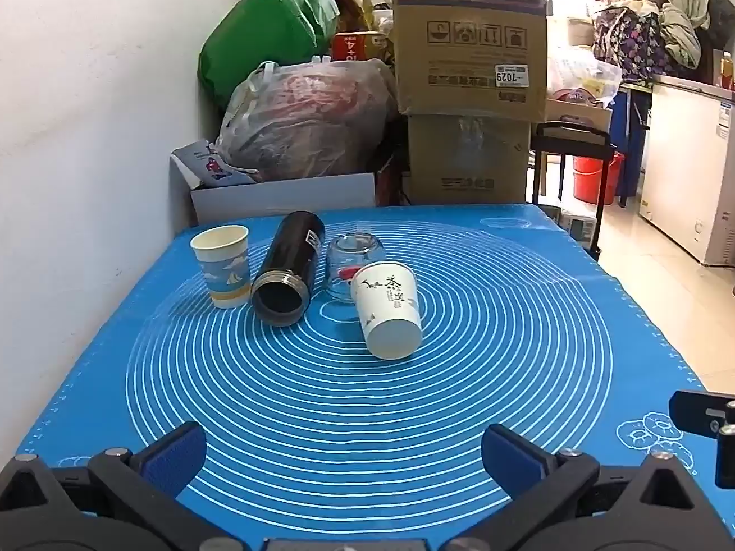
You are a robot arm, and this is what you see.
Q1. Not the length, the width: how wide is the white paper cup at <383, 288> (cm)?
A1. 5.6cm

Q2. How long is the white paper cup at <383, 288> in actual size (cm)?
A2. 10.2cm

Q3. Estimate the camera's range to the white paper cup at <383, 288>. Report lengths in cm.
A3. 39.7cm

